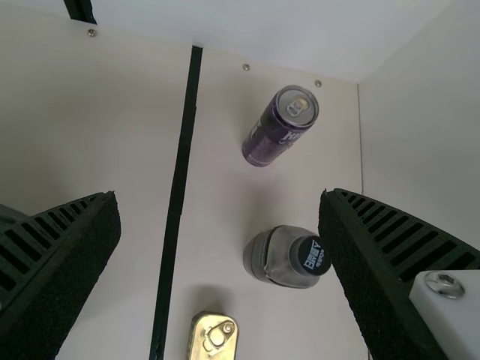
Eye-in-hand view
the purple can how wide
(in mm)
53 millimetres

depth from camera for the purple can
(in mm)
349 millimetres

